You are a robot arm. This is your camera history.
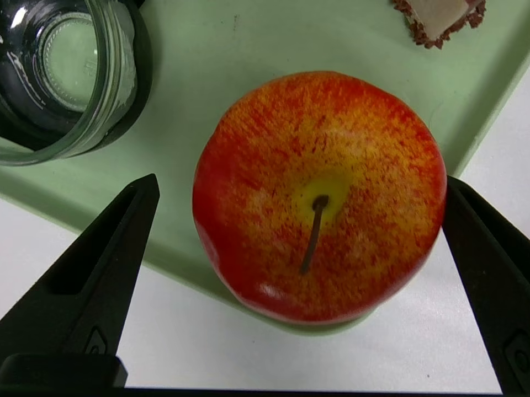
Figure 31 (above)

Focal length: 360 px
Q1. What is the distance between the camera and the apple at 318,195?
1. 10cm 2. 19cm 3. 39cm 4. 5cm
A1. 1

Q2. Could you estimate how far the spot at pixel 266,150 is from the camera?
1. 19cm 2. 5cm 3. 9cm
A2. 3

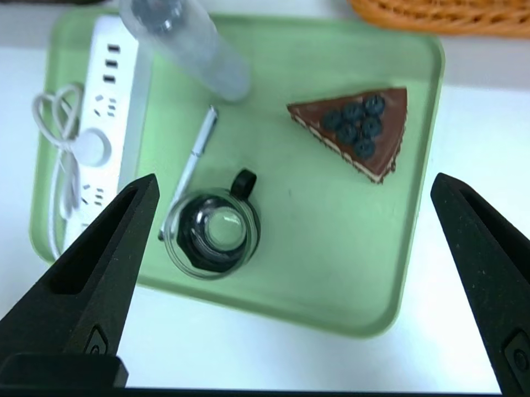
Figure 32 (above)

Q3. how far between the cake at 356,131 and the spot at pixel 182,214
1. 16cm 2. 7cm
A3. 1

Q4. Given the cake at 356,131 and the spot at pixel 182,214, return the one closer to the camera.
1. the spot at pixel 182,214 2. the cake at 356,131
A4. 2

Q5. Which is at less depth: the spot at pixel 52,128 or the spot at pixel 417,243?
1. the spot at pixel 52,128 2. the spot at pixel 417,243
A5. 2

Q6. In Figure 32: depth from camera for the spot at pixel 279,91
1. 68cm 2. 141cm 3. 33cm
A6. 3

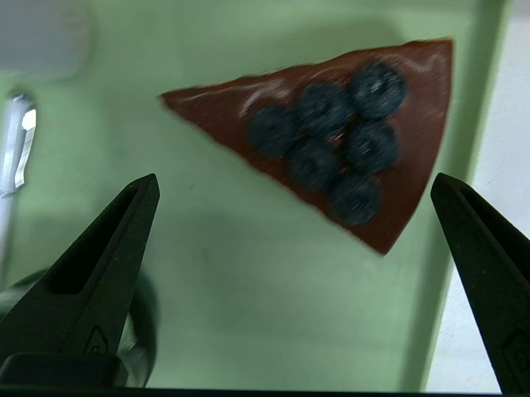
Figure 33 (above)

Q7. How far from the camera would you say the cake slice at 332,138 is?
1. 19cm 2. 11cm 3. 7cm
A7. 2

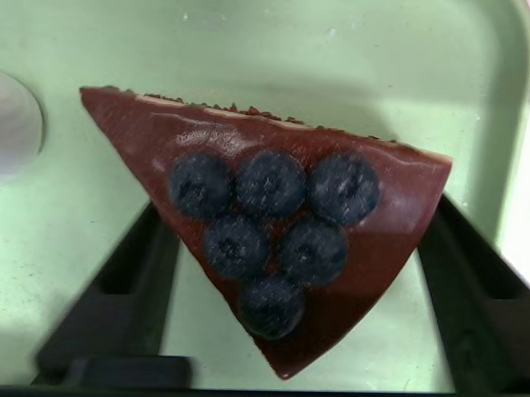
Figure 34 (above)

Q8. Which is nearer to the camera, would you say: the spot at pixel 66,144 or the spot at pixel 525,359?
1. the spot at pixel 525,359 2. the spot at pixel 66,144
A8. 1

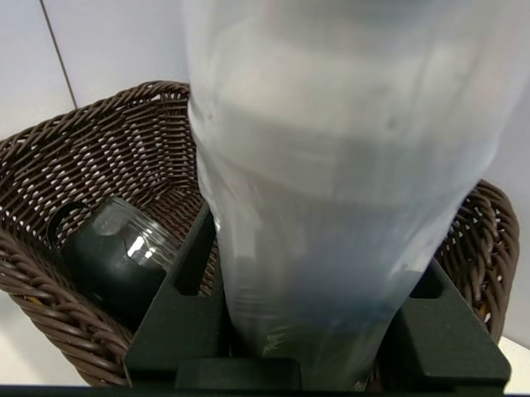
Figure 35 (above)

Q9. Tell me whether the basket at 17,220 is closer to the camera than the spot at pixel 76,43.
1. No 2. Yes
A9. 2

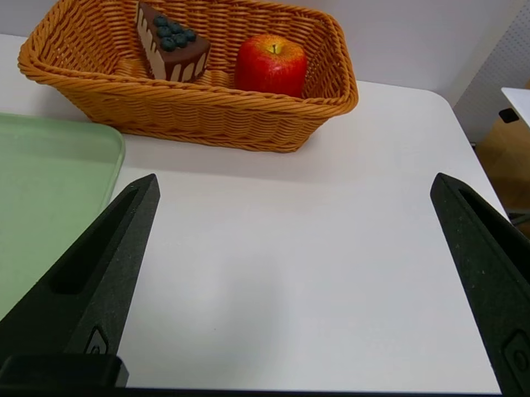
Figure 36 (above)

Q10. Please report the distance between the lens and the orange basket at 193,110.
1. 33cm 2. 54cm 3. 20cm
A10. 1

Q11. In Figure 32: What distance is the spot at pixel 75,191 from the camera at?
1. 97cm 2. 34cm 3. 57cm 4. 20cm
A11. 2

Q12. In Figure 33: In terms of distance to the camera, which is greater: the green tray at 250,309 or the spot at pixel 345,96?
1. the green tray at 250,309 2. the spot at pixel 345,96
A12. 1

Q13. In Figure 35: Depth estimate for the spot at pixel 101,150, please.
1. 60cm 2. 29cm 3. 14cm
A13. 2

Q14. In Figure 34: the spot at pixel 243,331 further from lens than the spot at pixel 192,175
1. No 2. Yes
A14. 2

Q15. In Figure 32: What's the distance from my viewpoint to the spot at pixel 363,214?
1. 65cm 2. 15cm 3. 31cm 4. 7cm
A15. 3

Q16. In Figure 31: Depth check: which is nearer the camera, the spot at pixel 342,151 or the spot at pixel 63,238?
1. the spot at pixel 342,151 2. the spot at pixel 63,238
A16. 1

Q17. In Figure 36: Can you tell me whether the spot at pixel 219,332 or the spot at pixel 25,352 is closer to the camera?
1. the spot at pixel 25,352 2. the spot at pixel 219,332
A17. 1

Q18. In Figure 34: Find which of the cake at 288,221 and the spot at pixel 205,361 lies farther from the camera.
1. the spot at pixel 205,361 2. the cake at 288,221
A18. 1

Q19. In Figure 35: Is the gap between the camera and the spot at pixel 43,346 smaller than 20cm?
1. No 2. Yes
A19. 1

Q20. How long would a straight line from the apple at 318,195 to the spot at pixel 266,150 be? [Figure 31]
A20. 2cm

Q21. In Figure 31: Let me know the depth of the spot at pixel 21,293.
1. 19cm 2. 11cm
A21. 1

